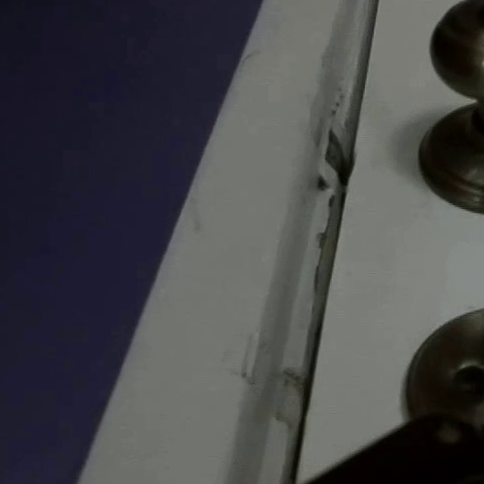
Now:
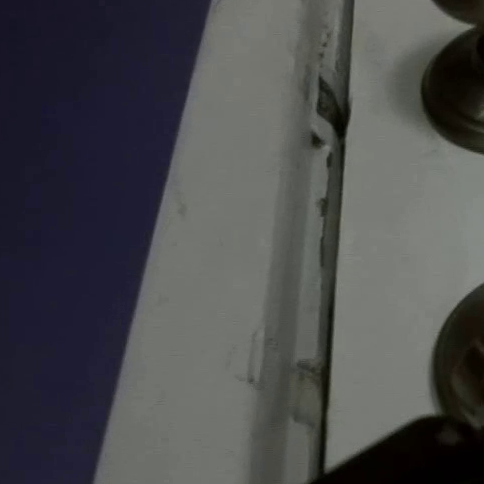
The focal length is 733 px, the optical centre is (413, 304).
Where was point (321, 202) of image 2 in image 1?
[320, 236]
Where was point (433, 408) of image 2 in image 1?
[403, 420]
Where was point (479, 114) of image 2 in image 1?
[468, 175]
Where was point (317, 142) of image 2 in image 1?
[322, 185]
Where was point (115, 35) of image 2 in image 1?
[148, 75]
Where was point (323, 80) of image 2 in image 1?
[333, 133]
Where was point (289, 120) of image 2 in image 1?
[301, 161]
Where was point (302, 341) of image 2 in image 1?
[290, 351]
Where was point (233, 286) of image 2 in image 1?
[236, 295]
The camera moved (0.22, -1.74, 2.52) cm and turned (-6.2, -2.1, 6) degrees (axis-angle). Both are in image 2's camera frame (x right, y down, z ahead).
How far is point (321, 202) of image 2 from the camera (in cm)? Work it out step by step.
In image 1: (320, 236)
Lens distortion: small
Corrected for the turn = (320, 236) rotated by (6.2, 2.1, -6) degrees = (335, 164)
Parallax in y = 164 - 202 = -38 px
Pixels from centre = 164 - 304 = -140 px
Depth = (focal length * move down - pixels from centre * move ahead) / parallax = (733 * (-1.74) - (-140) * 2.52) / (-38) = (-1275.42 - (-352.8)) / (-38) = -922.62 / (-38) = 24.3 cm
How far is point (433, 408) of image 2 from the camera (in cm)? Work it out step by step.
In image 1: (403, 420)
Lens distortion: small
Corrected for the turn = (403, 420) rotated by (6.2, 2.1, -6) degrees = (438, 339)
Parallax in y = 339 - 408 = -69 px
Pixels from centre = 339 - 304 = 35 px
Depth = (focal length * move down - pixels from centre * move ahead) / parallax = (733 * (-1.74) - 35 * 2.52) / (-69) = (-1275.42 - 88.2) / (-69) = -1363.62 / (-69) = 19.8 cm
